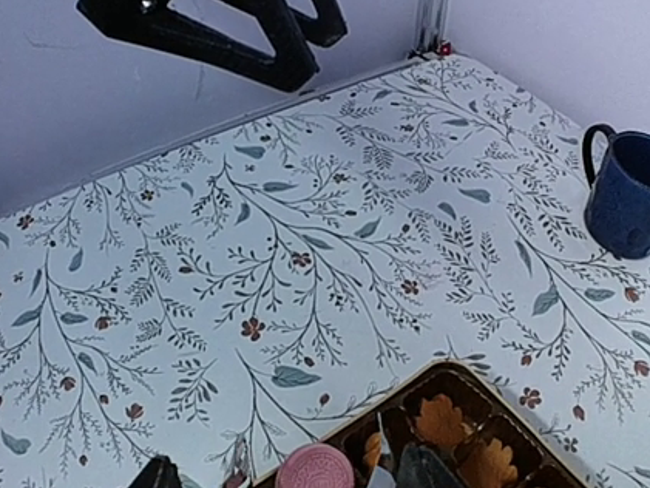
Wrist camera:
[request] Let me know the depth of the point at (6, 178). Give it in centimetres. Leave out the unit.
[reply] 49
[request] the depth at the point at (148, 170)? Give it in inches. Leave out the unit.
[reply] 20
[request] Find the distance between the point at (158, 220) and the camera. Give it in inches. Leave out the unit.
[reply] 18
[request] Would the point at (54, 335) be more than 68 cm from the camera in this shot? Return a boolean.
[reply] False
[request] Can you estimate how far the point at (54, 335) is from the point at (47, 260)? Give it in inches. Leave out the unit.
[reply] 3
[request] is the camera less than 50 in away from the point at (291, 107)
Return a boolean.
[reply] True
